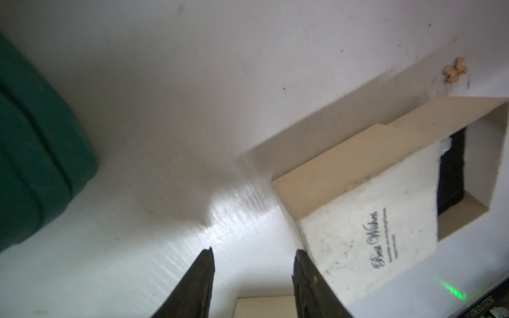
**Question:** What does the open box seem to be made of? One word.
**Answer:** Cardboard

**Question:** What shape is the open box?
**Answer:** Rectangular

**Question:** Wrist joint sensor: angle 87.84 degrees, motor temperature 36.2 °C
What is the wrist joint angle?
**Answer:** The wrist joint angle is 87.84 degrees.

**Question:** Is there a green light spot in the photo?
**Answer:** Yes, there is a bright green light spot at the lower right.

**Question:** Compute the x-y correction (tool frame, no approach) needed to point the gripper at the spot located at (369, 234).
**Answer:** right: 6.2 cm, then up: 1.0 cm

